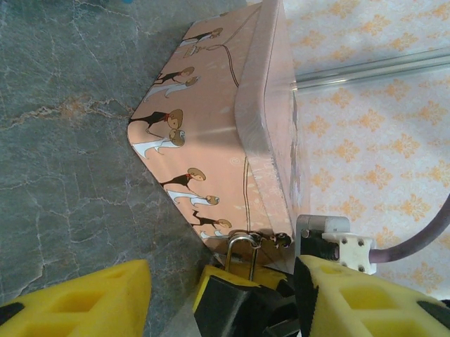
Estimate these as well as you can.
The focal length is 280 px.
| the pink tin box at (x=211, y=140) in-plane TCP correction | Left 1 centimeter, then up 2 centimeters |
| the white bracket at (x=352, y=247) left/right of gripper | Right |
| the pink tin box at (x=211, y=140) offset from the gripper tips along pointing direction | 7 centimeters |
